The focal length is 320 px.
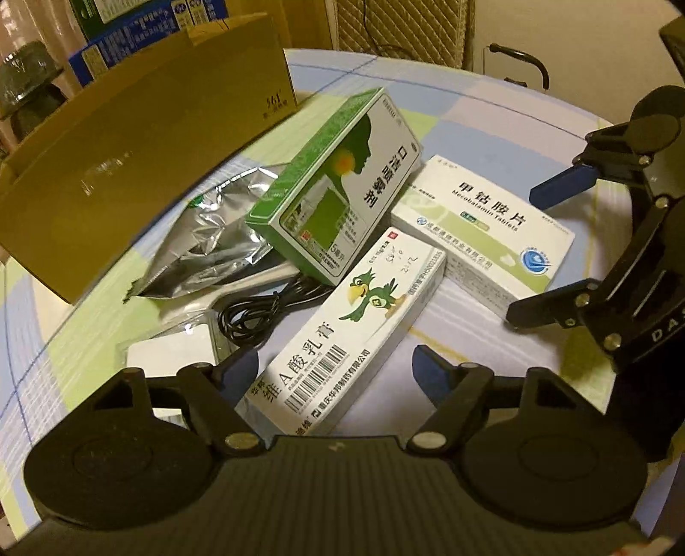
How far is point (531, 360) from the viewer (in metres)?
0.153

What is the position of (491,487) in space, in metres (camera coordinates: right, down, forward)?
(0.028, 0.039, 0.043)

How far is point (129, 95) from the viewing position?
0.191m

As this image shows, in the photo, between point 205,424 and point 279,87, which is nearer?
point 205,424

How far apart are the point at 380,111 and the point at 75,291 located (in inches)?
12.08

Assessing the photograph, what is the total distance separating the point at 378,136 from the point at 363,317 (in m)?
0.106

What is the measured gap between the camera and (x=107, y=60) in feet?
1.039

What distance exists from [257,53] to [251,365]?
297 mm

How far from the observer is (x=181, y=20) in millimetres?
359

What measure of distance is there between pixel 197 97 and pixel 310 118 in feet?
0.453

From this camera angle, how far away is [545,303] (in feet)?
0.420

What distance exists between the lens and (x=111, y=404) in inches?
2.72

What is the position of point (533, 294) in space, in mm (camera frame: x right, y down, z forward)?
(106, 13, 149)

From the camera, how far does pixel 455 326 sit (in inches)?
6.88

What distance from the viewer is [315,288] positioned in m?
0.191

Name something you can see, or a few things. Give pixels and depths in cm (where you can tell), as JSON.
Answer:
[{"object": "open cardboard carton", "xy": [141, 141], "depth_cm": 22.4}, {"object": "green spray box", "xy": [338, 184], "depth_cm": 16.6}, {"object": "checked tablecloth", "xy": [492, 128], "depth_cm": 28.2}, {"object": "silver foil pouch", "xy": [209, 248], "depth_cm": 19.6}, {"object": "long parrot-printed ointment box", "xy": [342, 337], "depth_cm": 15.4}, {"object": "coiled black cable", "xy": [257, 312]}]

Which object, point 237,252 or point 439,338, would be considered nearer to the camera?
point 439,338

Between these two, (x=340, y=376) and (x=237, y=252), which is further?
(x=237, y=252)
